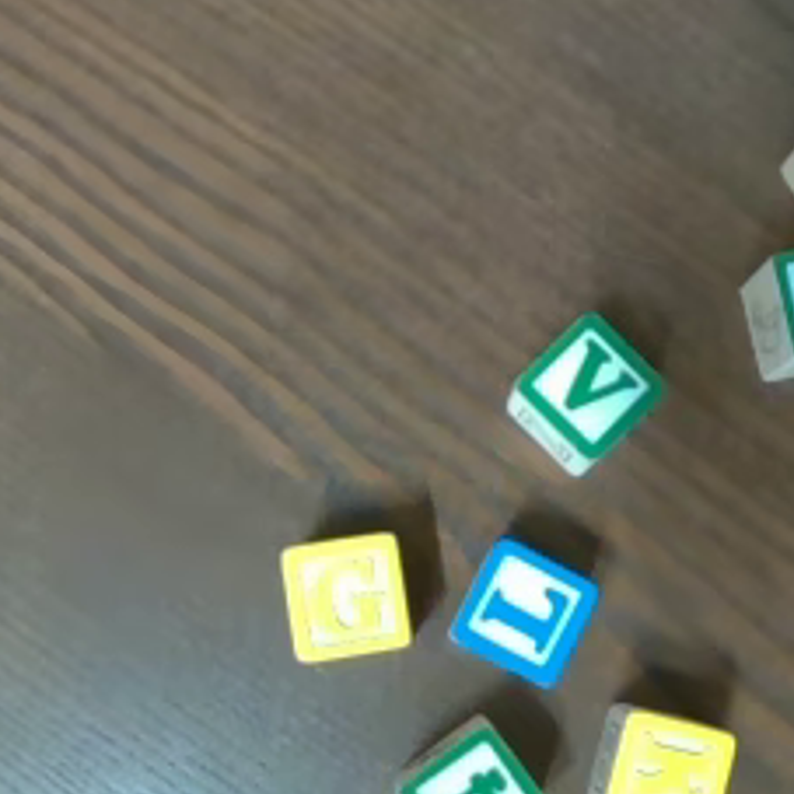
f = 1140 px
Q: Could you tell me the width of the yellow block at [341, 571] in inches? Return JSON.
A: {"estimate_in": 1.2}
